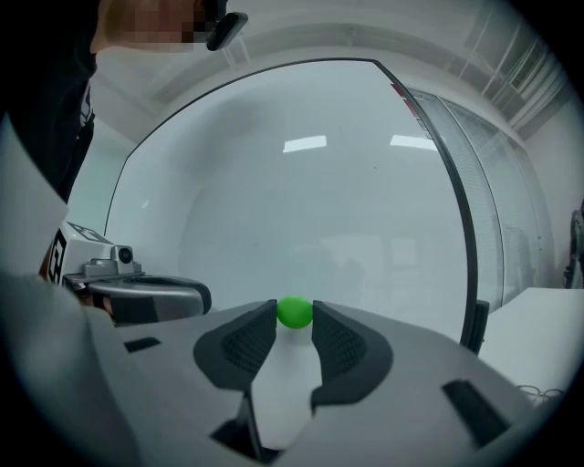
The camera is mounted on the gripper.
Prompt: Let me check the distance from the spot at (x=169, y=264) to the spot at (x=349, y=249). I need it in cm. No need to be exact.
Response: 29 centimetres

Prompt: From the camera, how far is the spot at (x=343, y=276) in cm? No need to be exact.
Response: 14 centimetres

Prompt: What's the depth of the whiteboard at (x=300, y=201) in this frame in cm? No need to be exact.
Response: 17 centimetres

Prompt: Where in the image can you see the small green magnet?
Response: (x=293, y=311)

